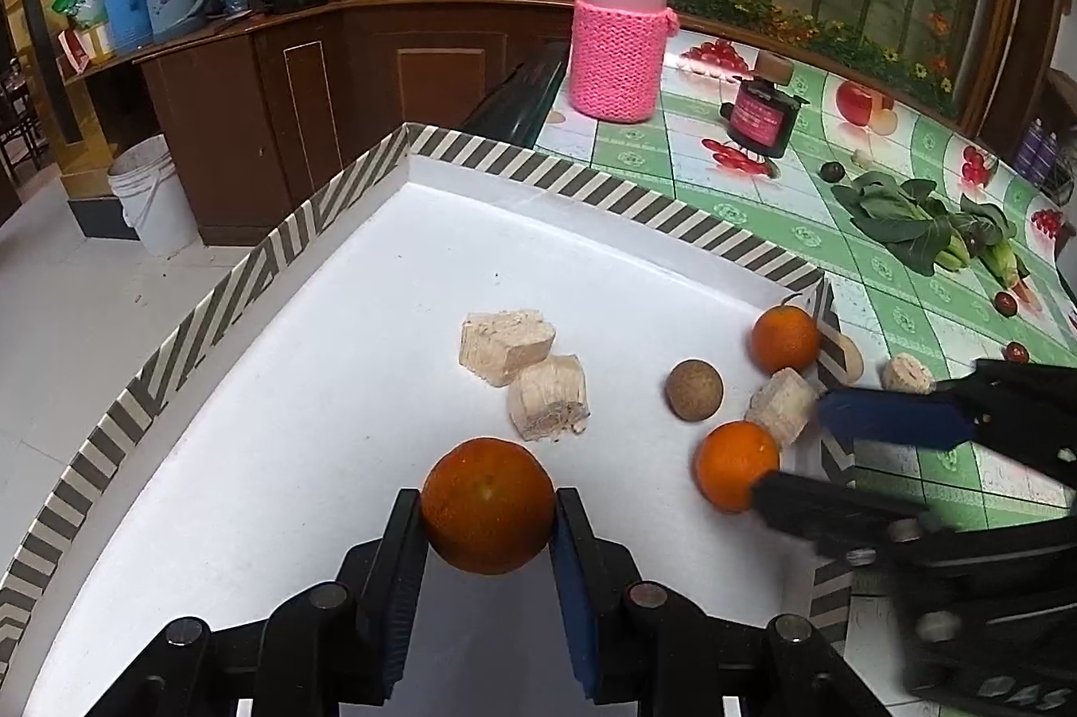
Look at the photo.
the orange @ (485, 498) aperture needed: 3.0 cm.
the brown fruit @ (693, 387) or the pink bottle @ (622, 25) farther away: The pink bottle.
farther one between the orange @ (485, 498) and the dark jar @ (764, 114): The dark jar.
